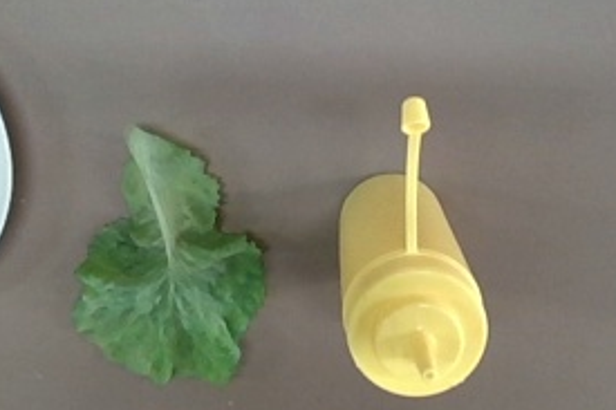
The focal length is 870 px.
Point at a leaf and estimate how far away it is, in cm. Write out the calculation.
Position in the image: (171, 301)
Endpoints: (97, 235), (262, 300)
Apparent size = sqrt((262 - 97)^2 + (300 - 235)^2) = 177 px
Actual size: about 11.1 cm
Distance from the camera = focal length * actual size / apparent size = 870 * 11.1 / 177 = 54.6 cm
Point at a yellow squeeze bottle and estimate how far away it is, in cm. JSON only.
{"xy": [413, 312], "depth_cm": 36.9}
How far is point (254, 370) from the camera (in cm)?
56.9
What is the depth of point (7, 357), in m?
0.572
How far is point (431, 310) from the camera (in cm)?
36.8
